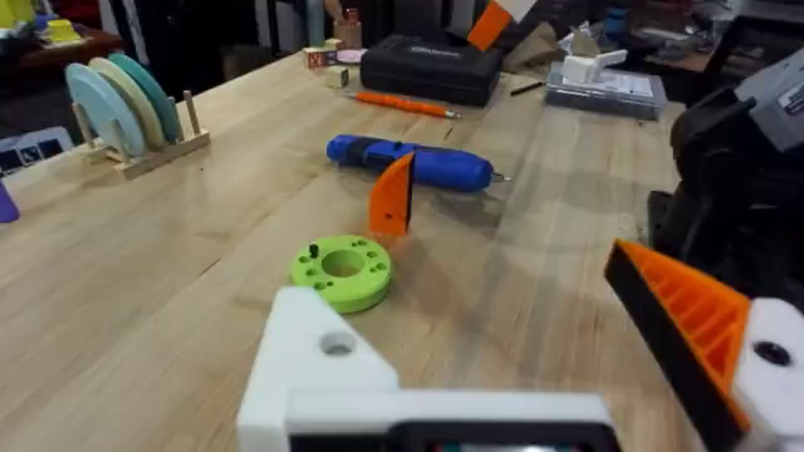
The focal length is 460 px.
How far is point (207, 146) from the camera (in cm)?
61.9
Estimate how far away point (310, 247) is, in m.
0.411
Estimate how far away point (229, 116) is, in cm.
70.4
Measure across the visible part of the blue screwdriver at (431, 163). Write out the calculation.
True span ≈ 22.5 cm
Endpoints: (330, 141), (504, 180)
Span in pixels = √((504 - 330)² + (180 - 141)²) = 178 px
